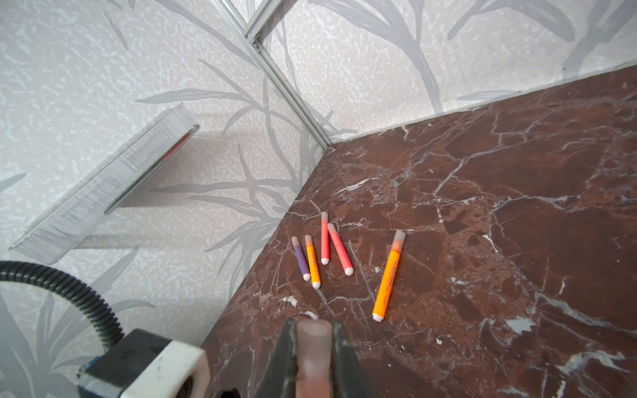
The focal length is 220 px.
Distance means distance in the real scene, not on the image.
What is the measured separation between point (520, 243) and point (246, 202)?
1.986 feet

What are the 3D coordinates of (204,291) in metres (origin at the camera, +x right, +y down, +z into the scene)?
(-0.290, 0.231, 0.615)

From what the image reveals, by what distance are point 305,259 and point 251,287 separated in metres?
0.176

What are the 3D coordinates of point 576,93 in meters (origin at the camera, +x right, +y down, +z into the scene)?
(0.390, -0.148, 0.328)

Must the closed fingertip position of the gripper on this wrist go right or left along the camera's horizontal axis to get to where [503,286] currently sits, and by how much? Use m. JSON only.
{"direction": "right", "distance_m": 0.215}

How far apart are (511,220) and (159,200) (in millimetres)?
678

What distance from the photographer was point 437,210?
35.8 cm

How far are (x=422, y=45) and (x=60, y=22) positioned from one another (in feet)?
2.365

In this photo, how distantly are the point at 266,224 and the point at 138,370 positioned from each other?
0.617 meters

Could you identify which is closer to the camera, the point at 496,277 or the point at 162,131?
the point at 496,277

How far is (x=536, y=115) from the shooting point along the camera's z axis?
34.6cm

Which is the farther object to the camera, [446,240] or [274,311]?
[274,311]

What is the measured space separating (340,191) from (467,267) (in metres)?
0.326

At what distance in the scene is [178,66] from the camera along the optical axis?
0.564 m

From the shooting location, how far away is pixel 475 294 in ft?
0.852

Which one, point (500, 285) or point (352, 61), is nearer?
point (500, 285)

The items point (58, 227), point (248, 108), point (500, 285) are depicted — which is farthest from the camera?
point (248, 108)

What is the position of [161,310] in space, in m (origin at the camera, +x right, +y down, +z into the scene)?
(-0.370, 0.255, 0.557)

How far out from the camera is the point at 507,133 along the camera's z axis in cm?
36.1

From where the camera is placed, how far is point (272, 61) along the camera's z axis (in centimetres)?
68.4

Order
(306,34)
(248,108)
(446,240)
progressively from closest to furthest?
(446,240), (306,34), (248,108)

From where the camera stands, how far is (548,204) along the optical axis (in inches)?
10.52

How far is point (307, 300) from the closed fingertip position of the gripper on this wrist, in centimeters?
34.6

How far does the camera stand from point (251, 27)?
23.59 inches

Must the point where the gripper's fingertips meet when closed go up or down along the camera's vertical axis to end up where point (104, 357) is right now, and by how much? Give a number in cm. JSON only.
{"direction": "down", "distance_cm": 2.0}

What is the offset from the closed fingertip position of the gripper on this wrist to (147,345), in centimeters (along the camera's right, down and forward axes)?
(-8.3, 1.9, 2.2)

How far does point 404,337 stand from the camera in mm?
280
